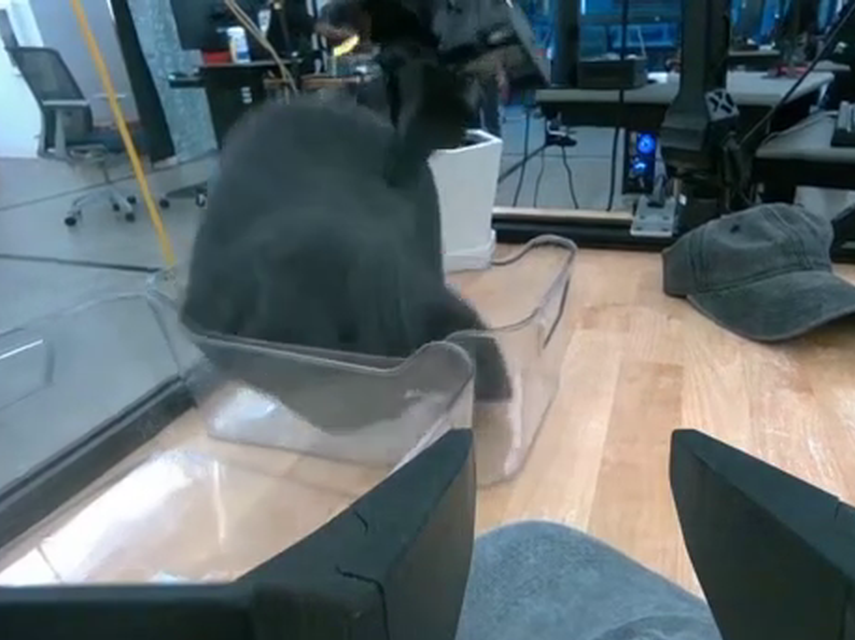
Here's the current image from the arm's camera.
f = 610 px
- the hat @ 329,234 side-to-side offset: Left by 11.5 centimeters
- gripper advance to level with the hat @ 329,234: 24.8 centimeters
